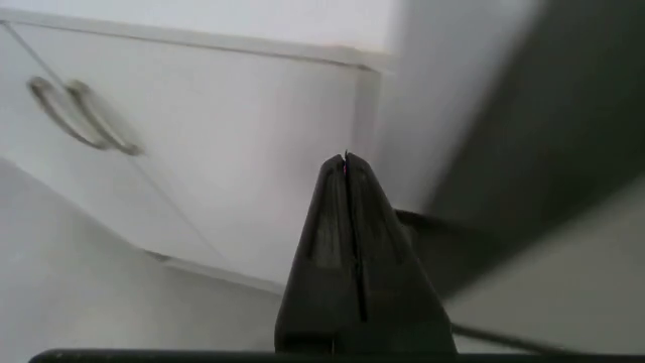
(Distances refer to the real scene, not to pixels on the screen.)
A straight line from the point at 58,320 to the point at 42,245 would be 23.4 centimetres long.
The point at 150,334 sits 79.9 centimetres from the camera.
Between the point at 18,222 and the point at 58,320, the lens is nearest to the point at 58,320.
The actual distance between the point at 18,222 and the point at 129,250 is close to 36.3 centimetres.
